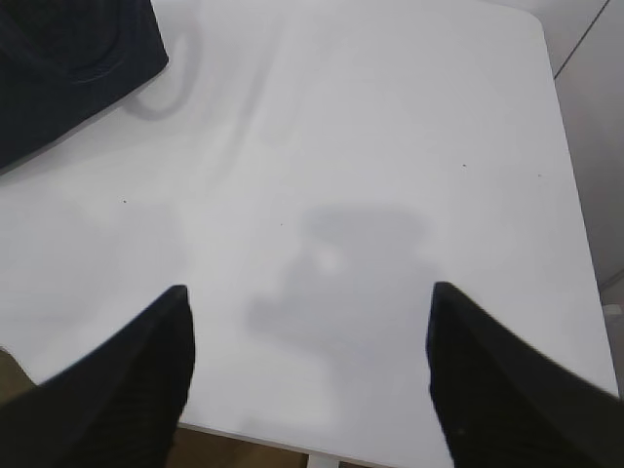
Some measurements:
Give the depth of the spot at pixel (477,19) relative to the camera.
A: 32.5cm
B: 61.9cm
B
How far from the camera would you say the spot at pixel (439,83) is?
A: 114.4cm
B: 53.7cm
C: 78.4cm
B
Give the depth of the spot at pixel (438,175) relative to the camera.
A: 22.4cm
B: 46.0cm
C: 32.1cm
B
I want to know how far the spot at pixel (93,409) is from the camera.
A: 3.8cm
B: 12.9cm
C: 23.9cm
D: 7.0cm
D
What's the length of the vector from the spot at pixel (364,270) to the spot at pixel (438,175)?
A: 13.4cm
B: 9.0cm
A
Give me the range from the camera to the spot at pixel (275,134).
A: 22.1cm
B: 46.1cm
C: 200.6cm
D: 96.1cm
B
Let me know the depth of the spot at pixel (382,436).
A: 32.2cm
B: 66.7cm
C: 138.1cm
A
